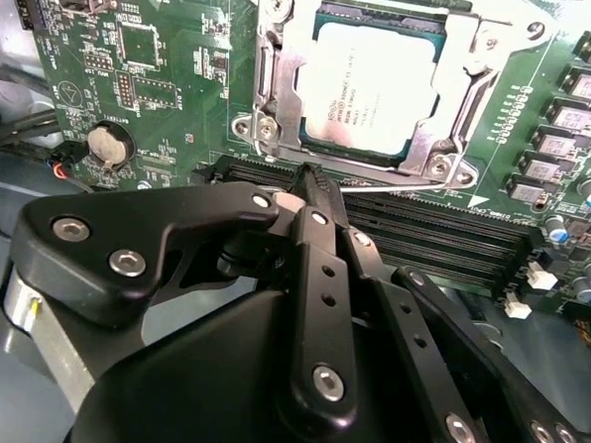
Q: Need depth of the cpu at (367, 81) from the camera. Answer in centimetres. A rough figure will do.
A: Roughly 14 cm.
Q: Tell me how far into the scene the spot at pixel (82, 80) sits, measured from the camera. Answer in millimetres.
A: Maybe 174 mm.
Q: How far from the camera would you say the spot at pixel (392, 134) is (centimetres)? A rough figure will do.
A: Approximately 15 cm.
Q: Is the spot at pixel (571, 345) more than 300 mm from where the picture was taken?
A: no
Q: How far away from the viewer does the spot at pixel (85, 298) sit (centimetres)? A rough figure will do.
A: Around 7 cm.
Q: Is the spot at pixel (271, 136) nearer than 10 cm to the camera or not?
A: no
